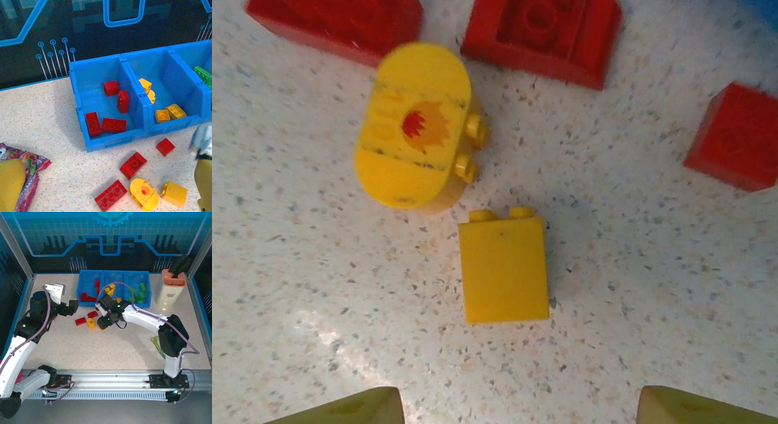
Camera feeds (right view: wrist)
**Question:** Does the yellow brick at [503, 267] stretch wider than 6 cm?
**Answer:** no

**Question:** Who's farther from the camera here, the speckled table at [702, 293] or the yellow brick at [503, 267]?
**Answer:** the speckled table

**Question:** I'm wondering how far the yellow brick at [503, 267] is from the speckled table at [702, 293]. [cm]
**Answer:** approximately 9 cm

